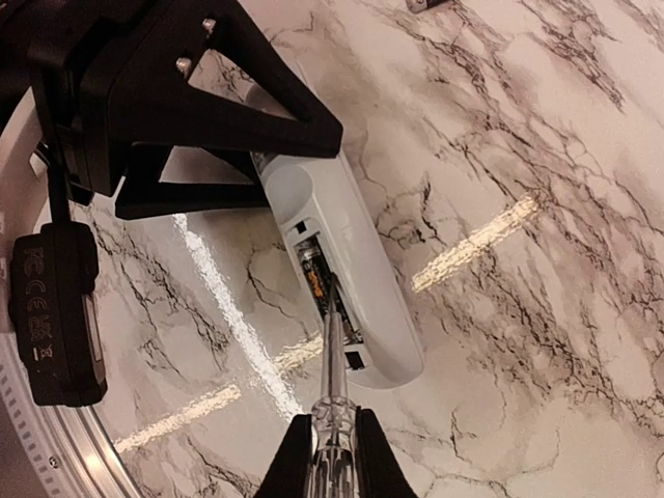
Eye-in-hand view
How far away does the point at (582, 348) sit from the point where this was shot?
Looks like 14.2cm.

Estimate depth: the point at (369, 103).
Roughly 17.6cm from the viewpoint.

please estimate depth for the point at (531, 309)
It's about 15.0cm away.

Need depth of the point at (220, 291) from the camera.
About 18.0cm.

